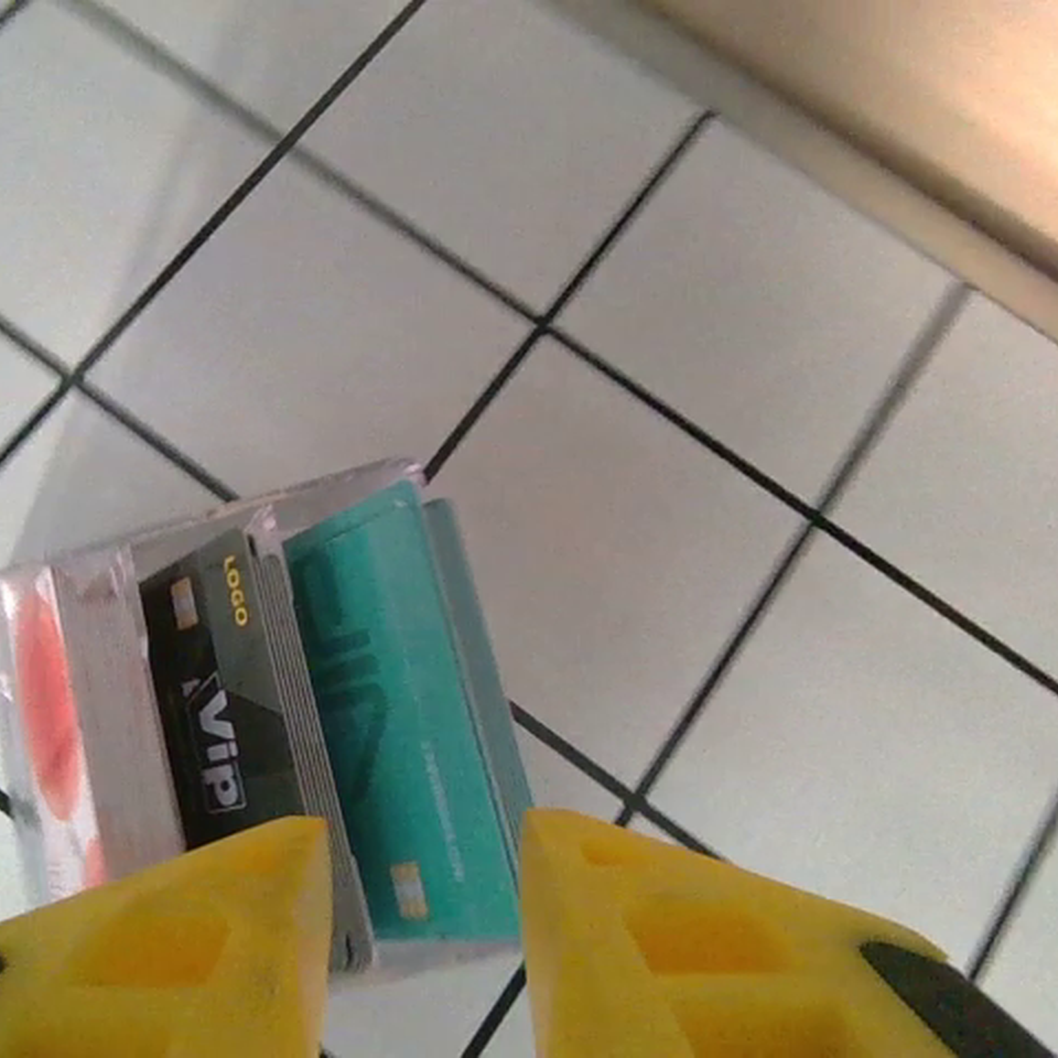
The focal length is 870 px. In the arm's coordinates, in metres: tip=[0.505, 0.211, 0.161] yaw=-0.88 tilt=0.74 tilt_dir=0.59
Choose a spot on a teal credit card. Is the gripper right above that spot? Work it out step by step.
Teal credit card: pixel (386, 706)
Going straight down, the gripper lands at: (382, 823)
Gap right in the picture ~ 0.001 m
Gap up in the picture ~ 0.023 m
Picture right, in the arm's axes = (cos(yaw), sin(yaw)) = (cos(-0.88), sin(-0.88)) = (0.637, -0.771)
Picture up, in the arm's axes = (-sin(yaw), cos(yaw)) = (0.771, 0.637)
Move = gap right * picture right + gap up * picture up = 0.001 * (0.637, -0.771) + 0.023 * (0.771, 0.637) = (0.018, 0.014) m
Target = tip + move = (0.505, 0.211) + (0.018, 0.014) = (0.523, 0.225) m
Distance to move = sqrt(0.018**2 + 0.014**2) = 0.023 m
Lined up (within 0.02 m)? 0.023 >= 0.02, so no
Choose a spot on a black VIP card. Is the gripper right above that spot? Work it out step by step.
Black VIP card: pixel (210, 691)
Going straight down, the gripper lands at: (382, 823)
Gap right in the picture ~ -0.037 m
Gap up in the picture ~ 0.028 m
Picture right, in the arm's axes = (cos(yaw), sin(yaw)) = (cos(-0.88), sin(-0.88)) = (0.637, -0.771)
Picture up, in the arm's axes = (-sin(yaw), cos(yaw)) = (0.771, 0.637)
Move = gap right * picture right + gap up * picture up = -0.037 * (0.637, -0.771) + 0.028 * (0.771, 0.637) = (-0.002, 0.046) m
Target = tip + move = (0.505, 0.211) + (-0.002, 0.046) = (0.503, 0.257) m
Distance to move = sqrt((-0.002)**2 + 0.046**2) = 0.046 m
Lined up (within 0.02 m)? 0.046 >= 0.02, so no
